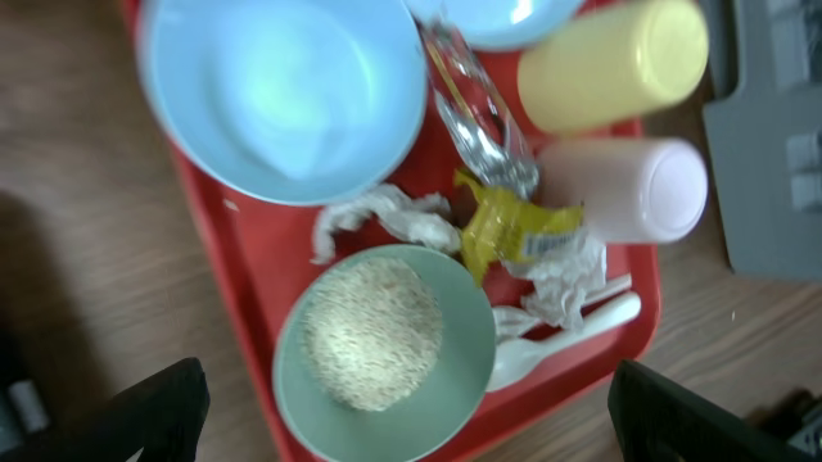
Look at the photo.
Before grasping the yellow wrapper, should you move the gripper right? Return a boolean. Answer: True
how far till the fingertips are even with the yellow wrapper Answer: 5.7 in
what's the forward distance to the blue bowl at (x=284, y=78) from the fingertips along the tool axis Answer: 6.4 in
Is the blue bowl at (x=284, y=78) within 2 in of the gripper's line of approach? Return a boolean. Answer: False
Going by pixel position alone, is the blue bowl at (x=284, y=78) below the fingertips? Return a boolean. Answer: False
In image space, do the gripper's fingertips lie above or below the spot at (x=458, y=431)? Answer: Above
